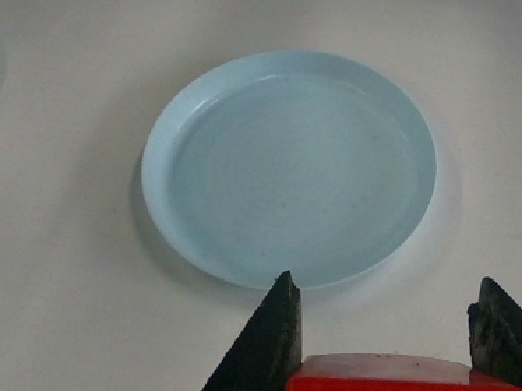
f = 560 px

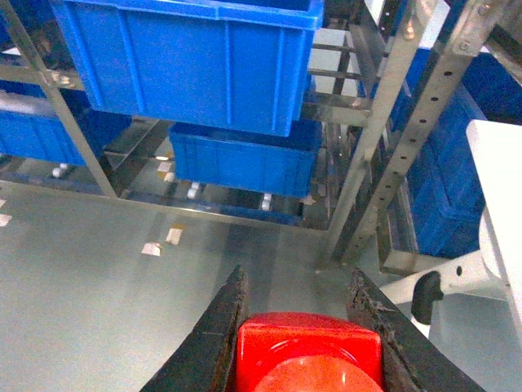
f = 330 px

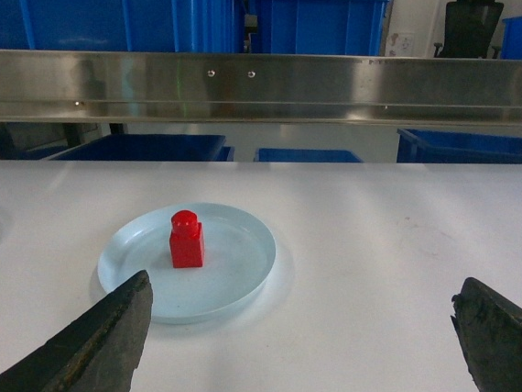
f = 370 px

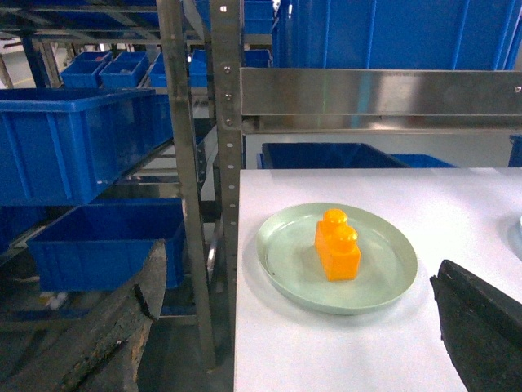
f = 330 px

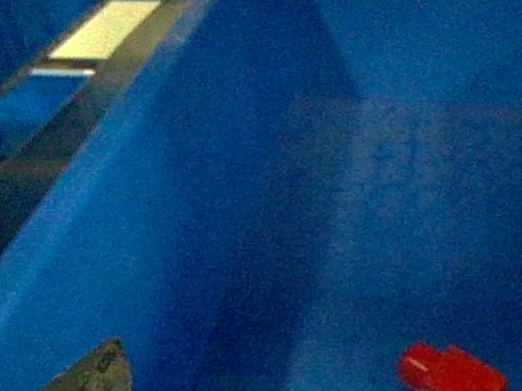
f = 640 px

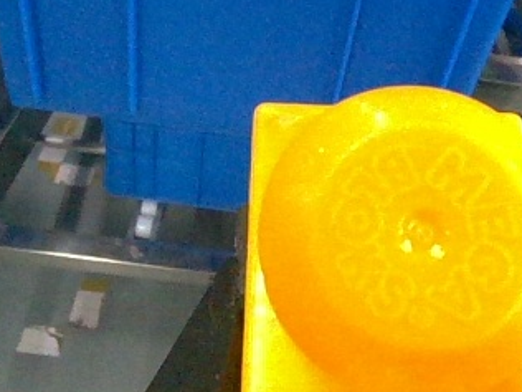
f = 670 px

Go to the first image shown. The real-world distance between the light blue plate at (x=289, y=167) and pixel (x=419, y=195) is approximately 8 centimeters.
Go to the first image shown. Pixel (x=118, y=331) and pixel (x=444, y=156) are 23 centimeters apart.
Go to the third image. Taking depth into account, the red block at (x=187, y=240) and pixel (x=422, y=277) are 25 centimeters apart.
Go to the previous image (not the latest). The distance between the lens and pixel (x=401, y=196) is 51 centimeters.
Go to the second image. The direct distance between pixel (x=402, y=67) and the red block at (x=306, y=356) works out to 56 centimeters.
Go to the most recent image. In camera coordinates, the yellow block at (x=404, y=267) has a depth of 7 centimeters.
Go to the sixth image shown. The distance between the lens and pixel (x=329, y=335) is 7 centimeters.
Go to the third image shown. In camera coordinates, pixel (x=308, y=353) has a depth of 31 centimeters.
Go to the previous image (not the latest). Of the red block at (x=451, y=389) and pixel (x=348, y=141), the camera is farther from pixel (x=348, y=141).
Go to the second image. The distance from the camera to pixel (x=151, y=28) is 40 centimeters.
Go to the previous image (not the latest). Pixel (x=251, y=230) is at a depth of 50 centimeters.
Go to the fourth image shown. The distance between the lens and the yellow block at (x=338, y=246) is 33 centimeters.
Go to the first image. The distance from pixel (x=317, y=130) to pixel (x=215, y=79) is 8 centimeters.
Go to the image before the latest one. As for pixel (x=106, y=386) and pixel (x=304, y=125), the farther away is pixel (x=304, y=125).
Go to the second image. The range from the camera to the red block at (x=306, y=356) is 7 centimeters.
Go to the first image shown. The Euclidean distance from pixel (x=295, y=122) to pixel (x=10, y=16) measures 26 centimeters.
